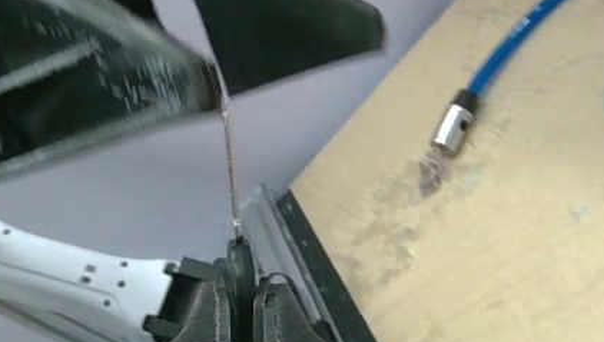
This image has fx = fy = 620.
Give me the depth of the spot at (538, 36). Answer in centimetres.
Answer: 58.0
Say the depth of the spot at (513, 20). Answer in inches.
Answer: 24.4
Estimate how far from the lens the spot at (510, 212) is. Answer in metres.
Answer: 0.490
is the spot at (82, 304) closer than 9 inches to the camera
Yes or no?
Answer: no
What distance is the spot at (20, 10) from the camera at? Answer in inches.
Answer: 6.3
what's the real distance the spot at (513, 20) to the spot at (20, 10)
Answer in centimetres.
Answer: 54.8
